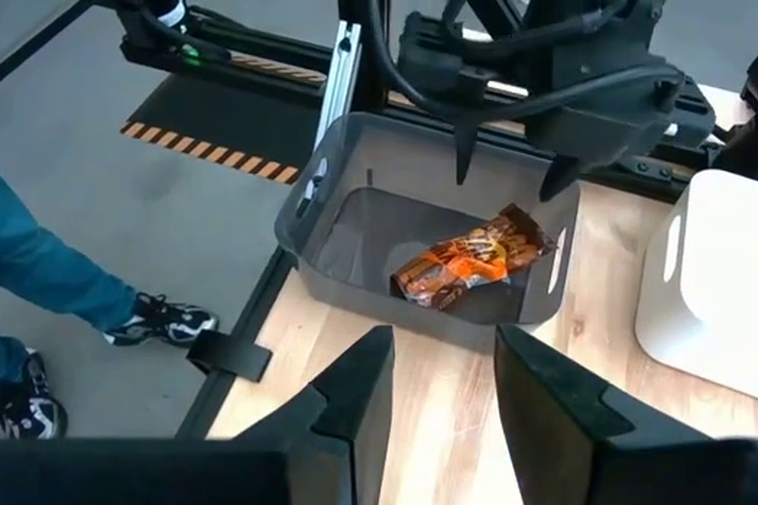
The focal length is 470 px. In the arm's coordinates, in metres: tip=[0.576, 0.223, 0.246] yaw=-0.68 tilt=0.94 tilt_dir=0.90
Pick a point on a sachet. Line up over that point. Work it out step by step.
Sachet: pixel (467, 261)
Spot straight below the gripper: (419, 490)
Offset right in the image ≈ 0.037 m
Offset up in the image ≈ 0.146 m
Image right, in the arm's axes = (cos(yaw), sin(yaw)) = (cos(-0.68), sin(-0.68)) = (0.778, -0.629)
Image up, in the arm's axes = (-sin(yaw), cos(yaw)) = (0.629, 0.778)
Move = offset right × image right + offset up × image up = 0.037 × (0.778, -0.629) + 0.146 × (0.629, 0.778) = (0.121, 0.090) m
Goal = tip + move = (0.576, 0.223) + (0.121, 0.090) = (0.697, 0.313) m
Length of the move = √(0.121² + 0.090²) = 0.151 m
Already lined up (within 0.02 m)? 0.151 ≥ 0.02, so no
